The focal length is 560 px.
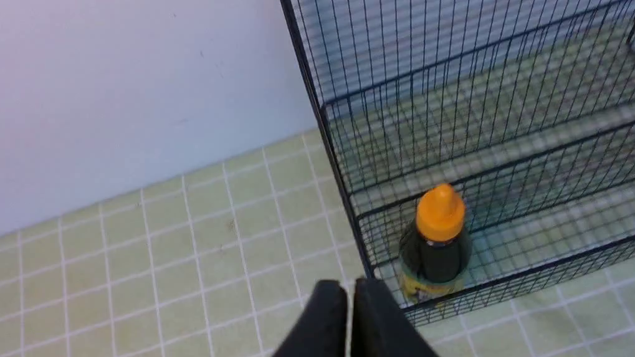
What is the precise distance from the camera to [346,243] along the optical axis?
586mm

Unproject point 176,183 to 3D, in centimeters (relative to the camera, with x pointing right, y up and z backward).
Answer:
(-16.2, -0.6, -65.3)

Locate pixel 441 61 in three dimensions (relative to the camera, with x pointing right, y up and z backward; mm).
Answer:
(134, 126, -603)

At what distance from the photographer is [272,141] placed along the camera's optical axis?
651 mm

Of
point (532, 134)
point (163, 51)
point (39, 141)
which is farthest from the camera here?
point (532, 134)

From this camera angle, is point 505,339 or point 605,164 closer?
point 505,339

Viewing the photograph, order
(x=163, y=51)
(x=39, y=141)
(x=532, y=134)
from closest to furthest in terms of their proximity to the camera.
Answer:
1. (x=163, y=51)
2. (x=39, y=141)
3. (x=532, y=134)

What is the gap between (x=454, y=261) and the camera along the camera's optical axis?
409 millimetres

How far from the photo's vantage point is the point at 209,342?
56.3cm

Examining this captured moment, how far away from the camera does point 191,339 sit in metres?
0.567

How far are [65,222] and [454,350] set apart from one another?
0.449 m

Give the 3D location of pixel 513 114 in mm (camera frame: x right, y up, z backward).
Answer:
(219, 71, -623)

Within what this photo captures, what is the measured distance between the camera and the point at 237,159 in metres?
0.654

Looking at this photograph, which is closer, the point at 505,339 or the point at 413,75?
the point at 505,339

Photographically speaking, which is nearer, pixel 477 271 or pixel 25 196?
pixel 477 271

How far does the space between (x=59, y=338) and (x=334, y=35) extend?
0.415 metres

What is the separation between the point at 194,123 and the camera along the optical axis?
0.585 metres

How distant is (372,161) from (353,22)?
168 mm

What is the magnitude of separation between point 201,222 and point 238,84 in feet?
0.548

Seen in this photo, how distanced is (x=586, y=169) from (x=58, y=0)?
1.675ft

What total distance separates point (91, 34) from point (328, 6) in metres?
0.194

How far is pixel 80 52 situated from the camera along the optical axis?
46.6 cm

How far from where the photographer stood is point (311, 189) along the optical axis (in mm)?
621
